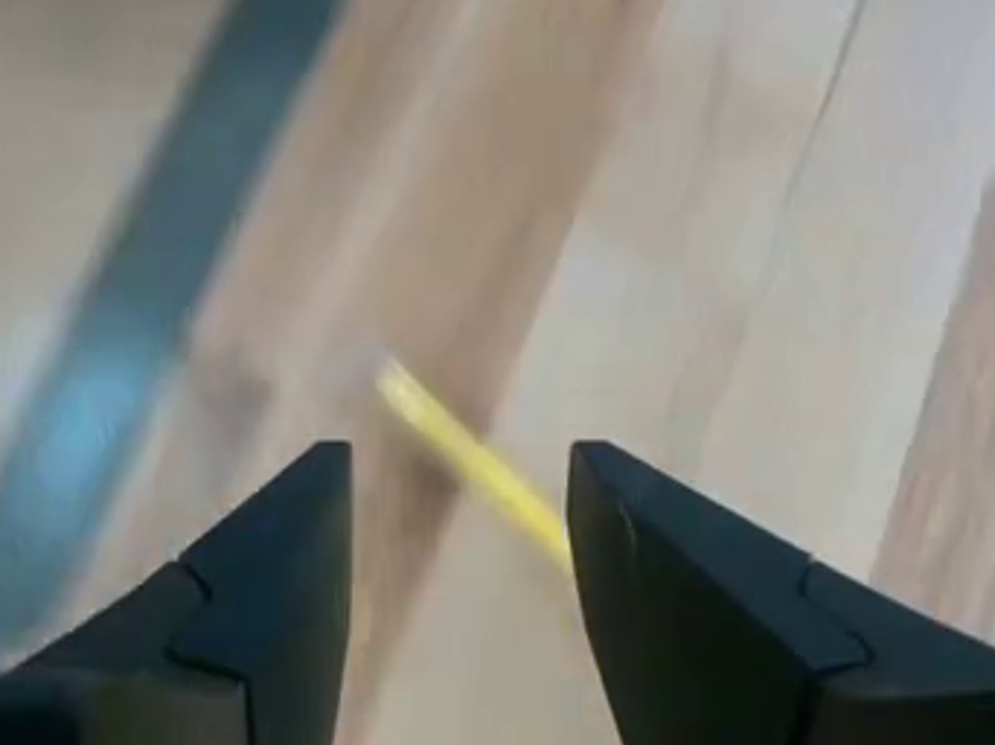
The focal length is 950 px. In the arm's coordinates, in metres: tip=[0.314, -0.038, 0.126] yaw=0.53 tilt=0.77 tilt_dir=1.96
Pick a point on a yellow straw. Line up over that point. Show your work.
Yellow straw: pixel (481, 467)
Spot straight below the gripper: (372, 596)
Offset right in the image ≈ 0.022 m
Offset up in the image ≈ 0.026 m
Image right, in the arm's axes = (cos(yaw), sin(yaw)) = (cos(0.53), sin(0.53)) = (0.863, 0.506)
Image up, in the arm's axes = (-sin(yaw), cos(yaw)) = (-0.506, 0.863)
Move = offset right × image right + offset up × image up = 0.022 × (0.863, 0.506) + 0.026 × (-0.506, 0.863) = (0.006, 0.034) m
Goal = tip + move = (0.314, -0.038) + (0.006, 0.034) = (0.320, -0.004) m
Distance to move = √(0.006² + 0.034²) = 0.035 m
Lined up before the move (within 0.02 m)? 0.035 ≥ 0.02, so no
